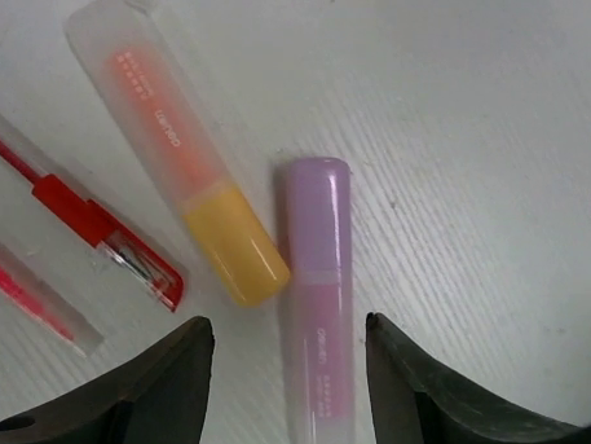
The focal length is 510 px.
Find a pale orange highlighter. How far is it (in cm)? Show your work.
Pixel: (118, 48)
Edge pixels: (92, 4), (270, 295)
Apparent size = √((270 - 92)² + (295 - 4)²) = 341 px
True size ≈ 12.2 cm
Depth = focal length · true size / apparent size = 510 · 12.2 / 341 = 18.2 cm
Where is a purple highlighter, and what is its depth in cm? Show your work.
Pixel: (317, 179)
Edge pixels: (291, 309), (352, 308)
Apparent size = √((352 - 291)² + (309 - 308)²) = 61 px
True size ≈ 2.4 cm
Depth = focal length · true size / apparent size = 510 · 2.4 / 61 = 20.1 cm
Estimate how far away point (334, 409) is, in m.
0.209
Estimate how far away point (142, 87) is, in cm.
17.4
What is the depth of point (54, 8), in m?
0.179
